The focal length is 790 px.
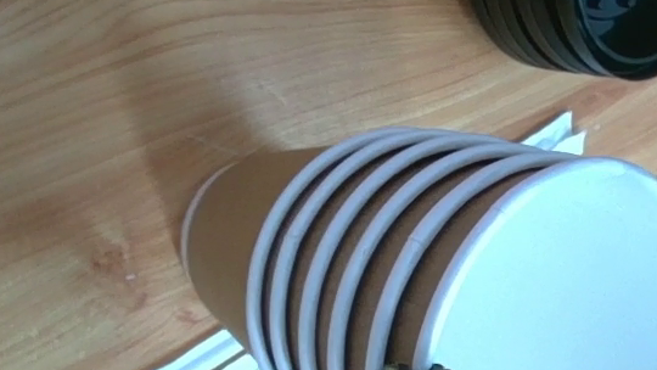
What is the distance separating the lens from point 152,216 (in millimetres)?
281

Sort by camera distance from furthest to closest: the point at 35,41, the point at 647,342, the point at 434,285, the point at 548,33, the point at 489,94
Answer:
the point at 489,94, the point at 548,33, the point at 35,41, the point at 647,342, the point at 434,285

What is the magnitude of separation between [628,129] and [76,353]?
281 millimetres

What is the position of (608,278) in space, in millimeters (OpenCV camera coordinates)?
(67, 22, 183)

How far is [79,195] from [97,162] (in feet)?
0.040

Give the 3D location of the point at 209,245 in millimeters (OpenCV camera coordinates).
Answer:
(-36, 20, 254)

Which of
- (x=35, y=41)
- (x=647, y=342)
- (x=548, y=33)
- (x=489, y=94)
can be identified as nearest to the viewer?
(x=647, y=342)

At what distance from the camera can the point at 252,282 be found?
202 mm

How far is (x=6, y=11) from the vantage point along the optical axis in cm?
25.0

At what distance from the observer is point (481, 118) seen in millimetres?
346

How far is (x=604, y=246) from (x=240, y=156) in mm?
150

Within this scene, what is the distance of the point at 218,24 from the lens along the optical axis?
28.3 cm

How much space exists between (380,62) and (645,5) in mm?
106

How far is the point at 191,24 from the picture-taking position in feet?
0.911

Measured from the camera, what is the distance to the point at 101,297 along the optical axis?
10.89 inches

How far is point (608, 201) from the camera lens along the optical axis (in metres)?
0.171

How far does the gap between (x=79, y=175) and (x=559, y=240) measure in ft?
0.525

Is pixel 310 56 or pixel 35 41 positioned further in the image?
pixel 310 56

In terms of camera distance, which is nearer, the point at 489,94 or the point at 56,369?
the point at 56,369

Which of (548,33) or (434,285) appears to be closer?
(434,285)

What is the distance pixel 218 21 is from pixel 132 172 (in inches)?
2.31

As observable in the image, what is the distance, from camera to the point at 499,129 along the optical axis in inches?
13.88

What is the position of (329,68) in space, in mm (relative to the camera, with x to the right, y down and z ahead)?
(1, -42, 306)
